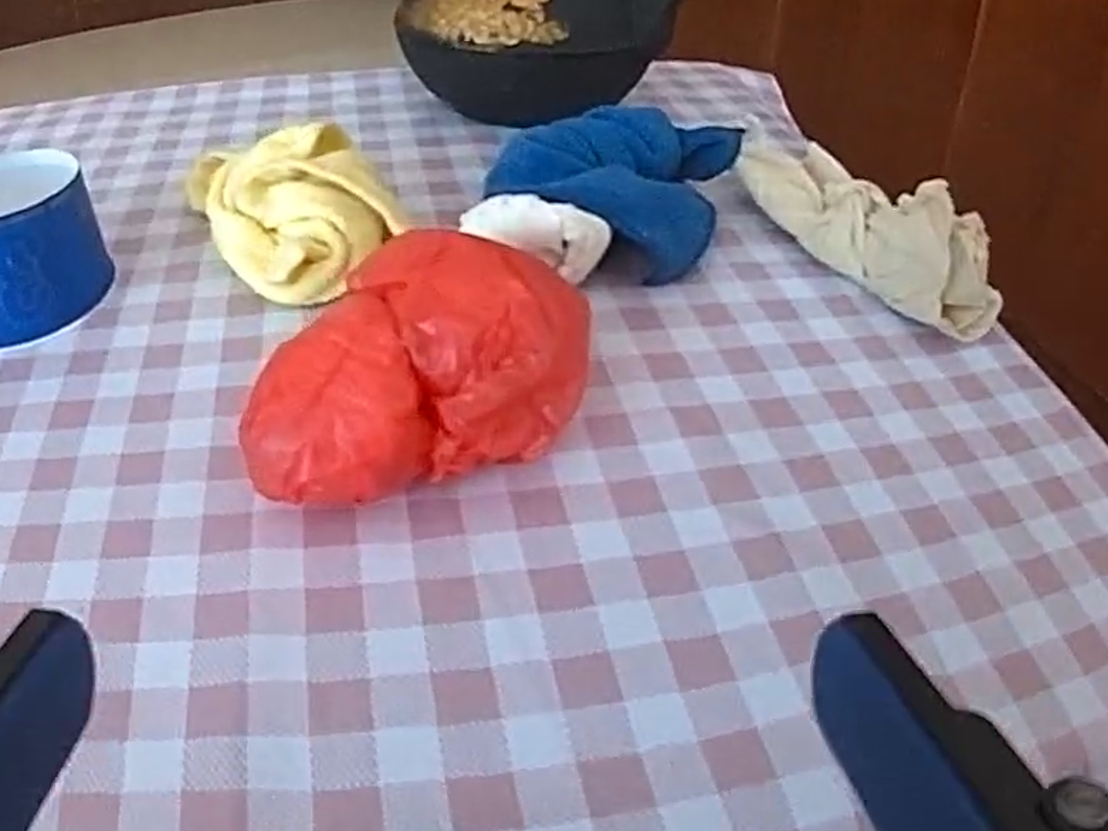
Operator: Sorting the image centre and the upturned blue paper cup by x descending, which comes first, the centre or the object?
Robot: the centre
Operator: In a 1x2 grid whose cells are indexed by increasing x, which cell contains the upturned blue paper cup, column 1 or column 0?
Robot: column 0
Operator: Which side of the photo, bottom or top, should a crop start from so that the black cast-iron kettle disappears before the upturned blue paper cup?
Robot: top
